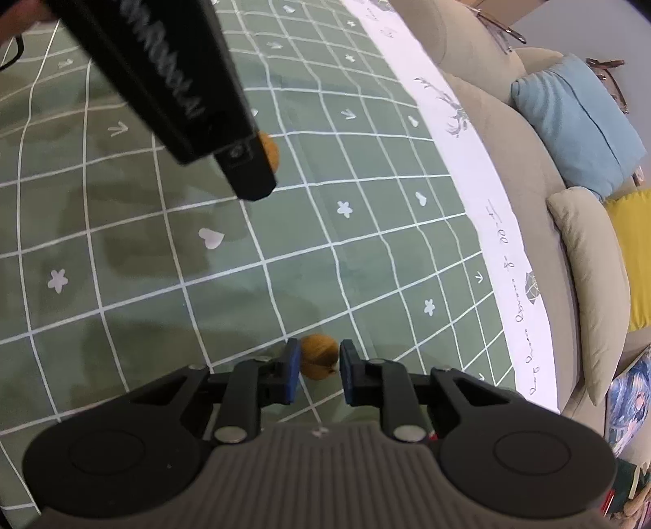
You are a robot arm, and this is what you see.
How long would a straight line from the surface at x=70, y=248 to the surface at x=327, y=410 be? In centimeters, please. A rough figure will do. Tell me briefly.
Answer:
Close to 19 cm.
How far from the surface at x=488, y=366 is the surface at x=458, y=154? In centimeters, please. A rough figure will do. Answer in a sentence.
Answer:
They're about 26 cm apart.
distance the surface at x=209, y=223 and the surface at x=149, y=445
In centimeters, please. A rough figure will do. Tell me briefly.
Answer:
Around 15 cm.
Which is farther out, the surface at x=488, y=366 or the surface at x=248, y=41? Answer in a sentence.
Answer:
The surface at x=488, y=366 is more distant.
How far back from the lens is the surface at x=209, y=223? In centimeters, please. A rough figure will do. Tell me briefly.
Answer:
17 cm or so.
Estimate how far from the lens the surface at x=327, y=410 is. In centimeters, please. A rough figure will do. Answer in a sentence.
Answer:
I'd estimate 18 cm.
